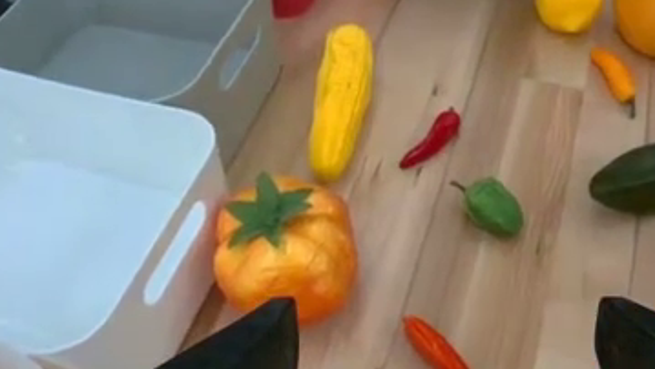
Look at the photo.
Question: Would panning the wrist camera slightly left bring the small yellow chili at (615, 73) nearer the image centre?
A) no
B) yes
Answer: A)

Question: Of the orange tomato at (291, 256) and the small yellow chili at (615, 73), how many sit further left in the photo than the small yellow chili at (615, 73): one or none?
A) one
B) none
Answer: A)

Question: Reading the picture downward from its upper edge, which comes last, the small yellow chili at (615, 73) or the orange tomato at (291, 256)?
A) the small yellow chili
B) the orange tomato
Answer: B)

